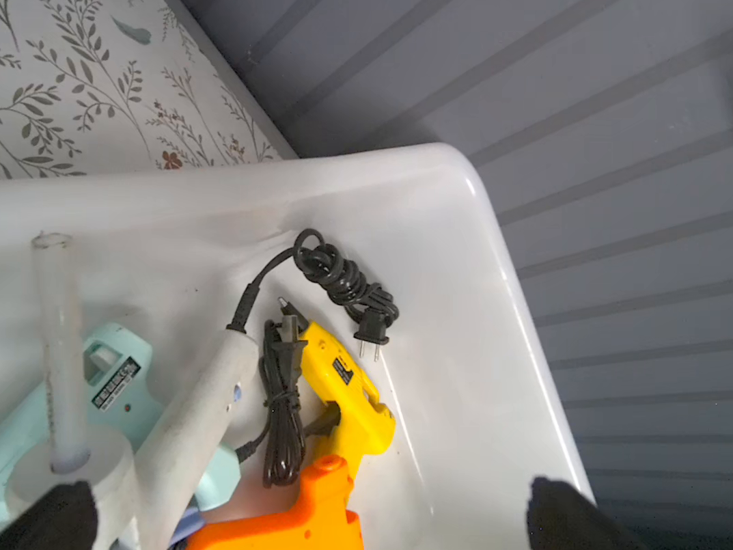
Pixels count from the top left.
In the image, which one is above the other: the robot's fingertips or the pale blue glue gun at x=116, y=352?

the pale blue glue gun at x=116, y=352

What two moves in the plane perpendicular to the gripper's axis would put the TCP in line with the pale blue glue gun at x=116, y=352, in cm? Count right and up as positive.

[-9.7, -6.6]

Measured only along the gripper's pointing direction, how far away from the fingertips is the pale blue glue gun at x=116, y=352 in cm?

12.7

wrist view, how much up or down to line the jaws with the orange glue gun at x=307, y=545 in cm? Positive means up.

-17.5

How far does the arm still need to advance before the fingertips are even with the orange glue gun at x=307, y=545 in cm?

10.0

